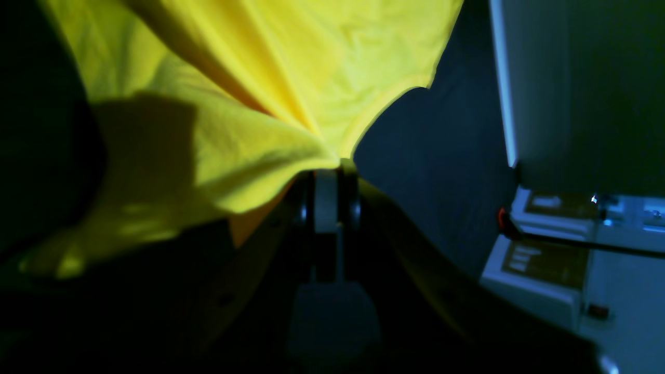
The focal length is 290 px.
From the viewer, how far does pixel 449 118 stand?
0.44m

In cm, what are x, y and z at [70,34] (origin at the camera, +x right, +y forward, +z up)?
(-11.7, 12.5, 6.8)

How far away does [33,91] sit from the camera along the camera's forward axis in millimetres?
121

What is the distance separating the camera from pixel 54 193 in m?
0.13

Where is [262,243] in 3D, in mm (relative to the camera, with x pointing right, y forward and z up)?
(-18, 73, -14)

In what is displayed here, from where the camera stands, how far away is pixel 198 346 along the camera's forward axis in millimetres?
46

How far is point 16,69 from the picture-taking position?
0.12 meters

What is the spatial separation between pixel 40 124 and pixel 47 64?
0.03 metres

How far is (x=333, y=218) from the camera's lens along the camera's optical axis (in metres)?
0.10

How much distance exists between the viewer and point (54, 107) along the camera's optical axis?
4.98 inches

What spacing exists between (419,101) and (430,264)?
1.136 feet

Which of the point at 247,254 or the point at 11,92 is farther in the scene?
the point at 11,92

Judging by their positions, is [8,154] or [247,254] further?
[8,154]

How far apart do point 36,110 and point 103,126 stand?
29 millimetres

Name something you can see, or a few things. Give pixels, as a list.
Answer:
- red clamp [501, 218]
- t-shirt [249, 78]

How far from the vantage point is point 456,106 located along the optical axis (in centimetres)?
45.5

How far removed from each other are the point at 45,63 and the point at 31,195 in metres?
0.06
